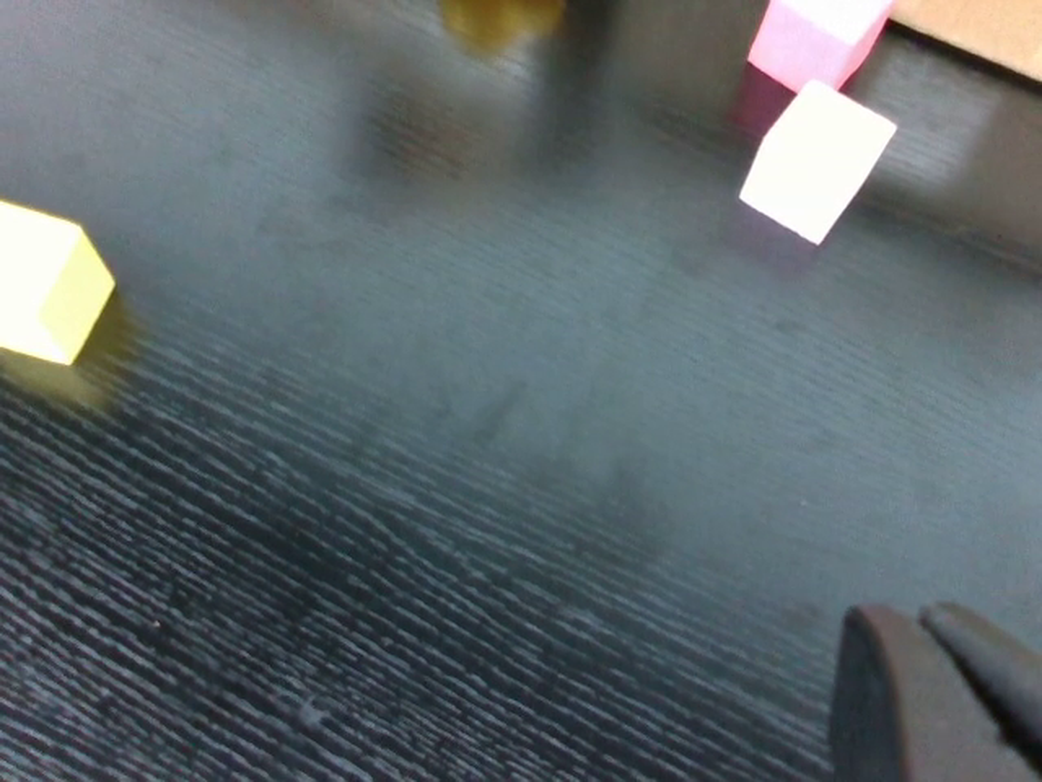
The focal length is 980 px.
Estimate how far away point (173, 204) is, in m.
0.368
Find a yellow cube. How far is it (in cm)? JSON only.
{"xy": [44, 285], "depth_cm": 31.9}
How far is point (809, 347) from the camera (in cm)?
36.6
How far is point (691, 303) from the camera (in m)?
0.370
